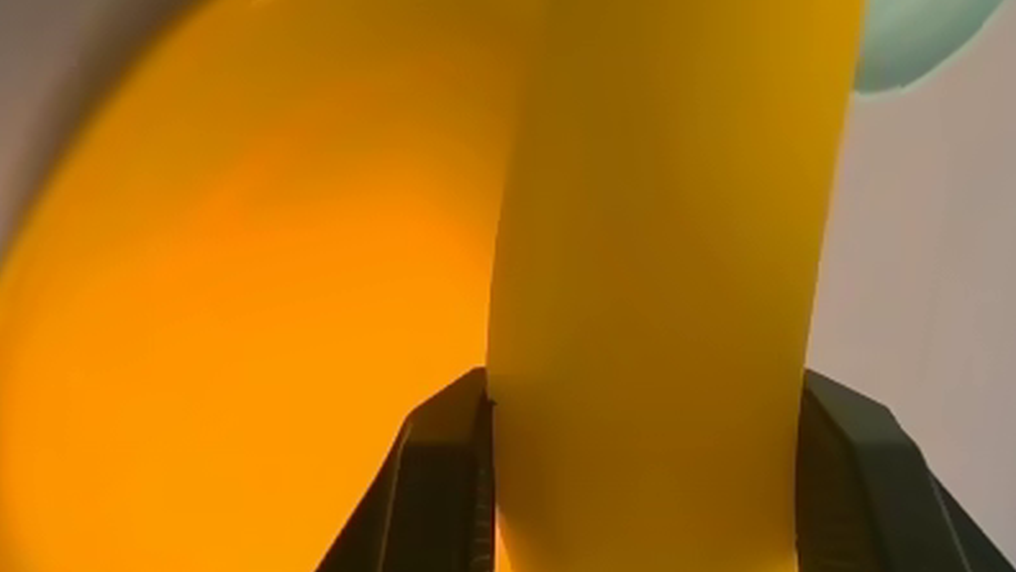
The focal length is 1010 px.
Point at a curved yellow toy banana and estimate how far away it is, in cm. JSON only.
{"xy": [670, 175], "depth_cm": 10.2}
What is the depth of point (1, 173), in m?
0.155
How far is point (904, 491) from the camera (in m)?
0.099
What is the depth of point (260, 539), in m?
0.208
